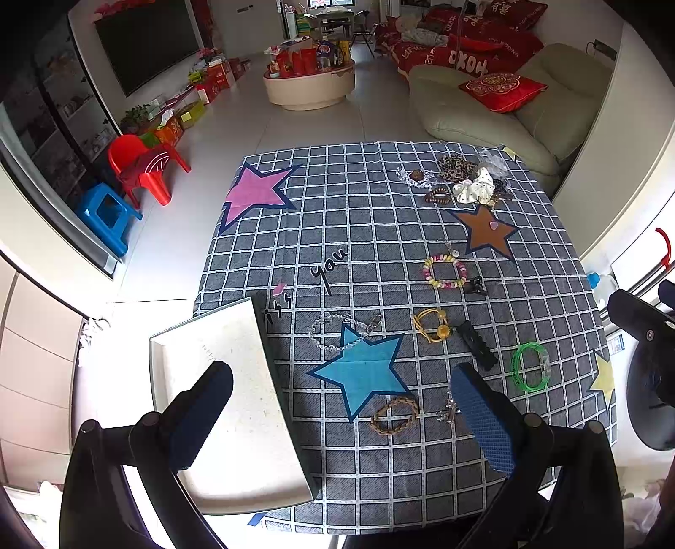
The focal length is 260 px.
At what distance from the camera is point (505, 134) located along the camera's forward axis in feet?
2.367

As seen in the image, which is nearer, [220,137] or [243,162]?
[243,162]

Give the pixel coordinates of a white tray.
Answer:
[233, 403]

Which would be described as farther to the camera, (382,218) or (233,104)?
(233,104)

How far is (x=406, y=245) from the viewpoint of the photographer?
16.39 inches

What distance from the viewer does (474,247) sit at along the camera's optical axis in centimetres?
40.5

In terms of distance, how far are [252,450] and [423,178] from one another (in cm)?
56.2

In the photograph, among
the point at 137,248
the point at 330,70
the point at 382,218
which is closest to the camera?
the point at 382,218

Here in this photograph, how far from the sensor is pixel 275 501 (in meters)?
0.240

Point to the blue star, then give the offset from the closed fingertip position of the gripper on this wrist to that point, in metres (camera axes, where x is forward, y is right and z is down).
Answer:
[363,376], offset (0.198, 0.031, 0.081)

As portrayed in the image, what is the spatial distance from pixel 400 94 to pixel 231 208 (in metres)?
2.201

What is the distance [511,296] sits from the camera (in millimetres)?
358

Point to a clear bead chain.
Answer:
[338, 334]

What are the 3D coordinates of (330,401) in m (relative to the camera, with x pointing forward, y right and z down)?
(0.316, -0.013, 0.147)

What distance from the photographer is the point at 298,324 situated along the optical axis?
0.369m

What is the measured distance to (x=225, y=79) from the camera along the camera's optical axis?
241.2 centimetres

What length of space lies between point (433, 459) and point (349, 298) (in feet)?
0.844

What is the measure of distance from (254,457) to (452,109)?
1.202 m

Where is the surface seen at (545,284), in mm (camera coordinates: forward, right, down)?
(361, 369, -8)

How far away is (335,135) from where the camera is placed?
60.21 inches
